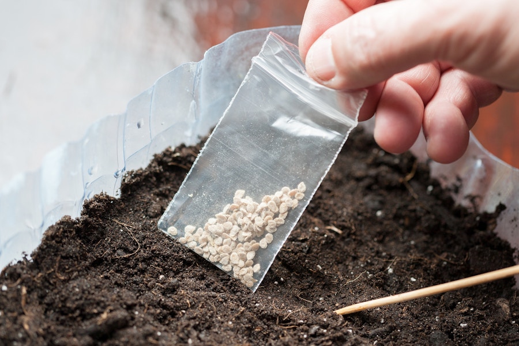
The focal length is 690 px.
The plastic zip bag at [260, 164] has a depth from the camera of 0.192 meters.
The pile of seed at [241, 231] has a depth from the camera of 0.190 meters.
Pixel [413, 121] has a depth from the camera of 0.187 meters.
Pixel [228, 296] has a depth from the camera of 0.182 meters.
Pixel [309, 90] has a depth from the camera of 0.185 meters.
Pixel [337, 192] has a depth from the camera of 0.231 meters.
